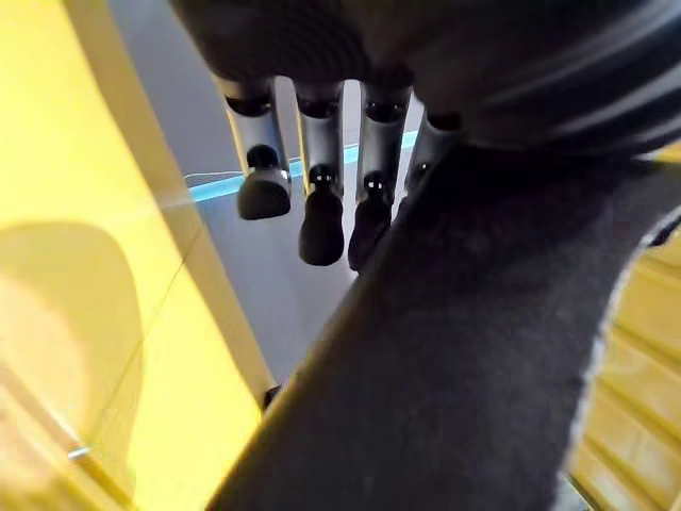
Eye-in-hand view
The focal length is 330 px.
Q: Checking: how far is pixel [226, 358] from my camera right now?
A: 47.6 cm
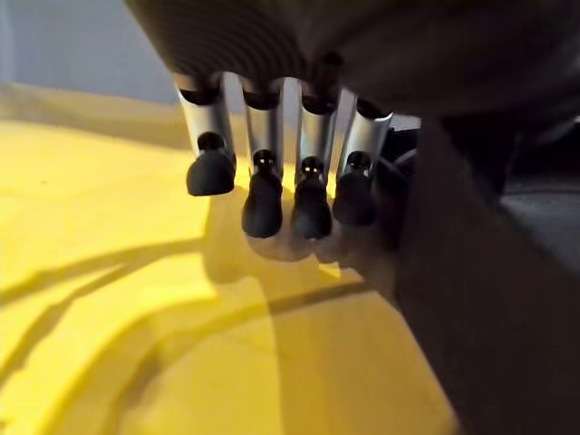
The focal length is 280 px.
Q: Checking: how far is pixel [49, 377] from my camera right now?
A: 8.1 cm
